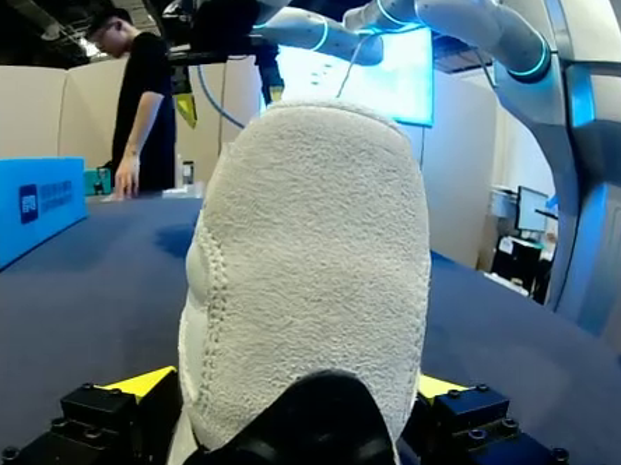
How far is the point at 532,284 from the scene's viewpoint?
1.94 m

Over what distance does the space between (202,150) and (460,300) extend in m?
2.10

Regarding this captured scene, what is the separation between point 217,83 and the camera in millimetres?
1912

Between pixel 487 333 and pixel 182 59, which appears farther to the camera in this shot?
pixel 182 59

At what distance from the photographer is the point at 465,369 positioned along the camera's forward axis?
164 millimetres

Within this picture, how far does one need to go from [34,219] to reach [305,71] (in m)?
1.69

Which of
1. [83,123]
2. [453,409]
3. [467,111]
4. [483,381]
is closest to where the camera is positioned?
[453,409]

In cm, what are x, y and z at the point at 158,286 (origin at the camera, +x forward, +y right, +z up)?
(24.3, -13.9, -4.8)

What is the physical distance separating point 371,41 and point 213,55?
528 mm

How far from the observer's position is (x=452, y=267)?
0.39 meters

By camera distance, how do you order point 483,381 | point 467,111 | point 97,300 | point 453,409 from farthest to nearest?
point 467,111, point 97,300, point 483,381, point 453,409

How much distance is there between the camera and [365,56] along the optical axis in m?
0.68

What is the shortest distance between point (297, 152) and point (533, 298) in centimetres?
258.9

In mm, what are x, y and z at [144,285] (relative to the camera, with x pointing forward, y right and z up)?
(242, -154, -47)

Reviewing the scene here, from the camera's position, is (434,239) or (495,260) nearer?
(495,260)

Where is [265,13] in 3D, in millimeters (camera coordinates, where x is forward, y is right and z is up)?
(402, -67, 381)

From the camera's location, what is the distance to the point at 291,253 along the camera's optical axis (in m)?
0.06

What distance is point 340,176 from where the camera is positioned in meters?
0.06

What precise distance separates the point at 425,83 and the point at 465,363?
1.65 meters

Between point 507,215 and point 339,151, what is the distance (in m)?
2.99

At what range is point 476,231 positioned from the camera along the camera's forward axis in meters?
2.58

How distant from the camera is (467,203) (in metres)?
2.50

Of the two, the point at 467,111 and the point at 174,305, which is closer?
the point at 174,305
